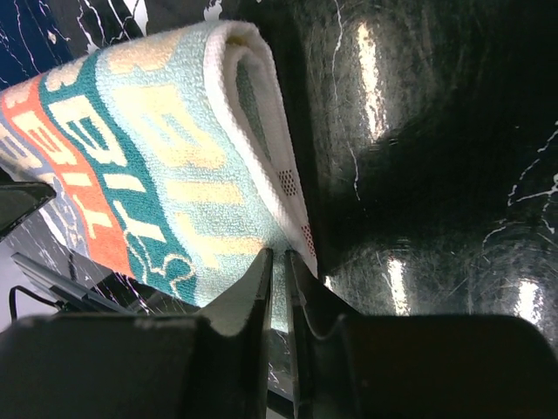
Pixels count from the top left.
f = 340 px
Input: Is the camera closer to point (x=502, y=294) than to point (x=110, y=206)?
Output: Yep
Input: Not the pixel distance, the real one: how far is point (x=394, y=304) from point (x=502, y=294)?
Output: About 1.6 inches
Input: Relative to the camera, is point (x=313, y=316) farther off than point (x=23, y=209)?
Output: Nope
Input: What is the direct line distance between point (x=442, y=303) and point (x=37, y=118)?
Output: About 8.7 inches
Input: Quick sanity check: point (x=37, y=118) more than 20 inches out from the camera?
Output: Nope
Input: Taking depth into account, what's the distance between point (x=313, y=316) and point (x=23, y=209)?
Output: About 10.4 inches
